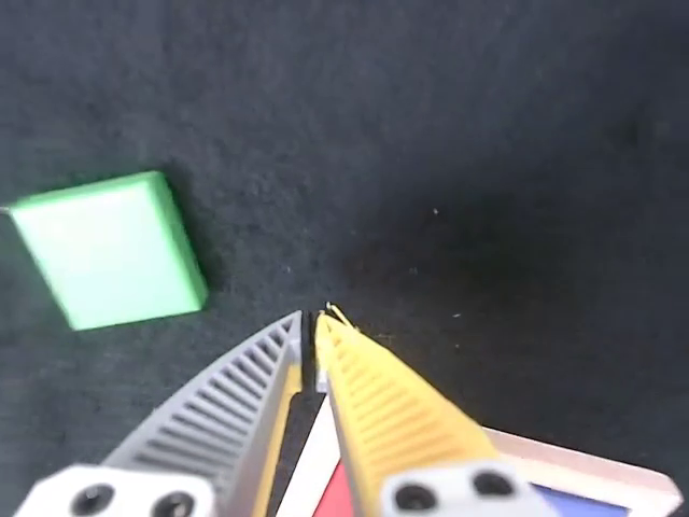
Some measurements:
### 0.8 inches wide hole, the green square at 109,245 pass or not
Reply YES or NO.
NO

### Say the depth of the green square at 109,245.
~4.6 inches

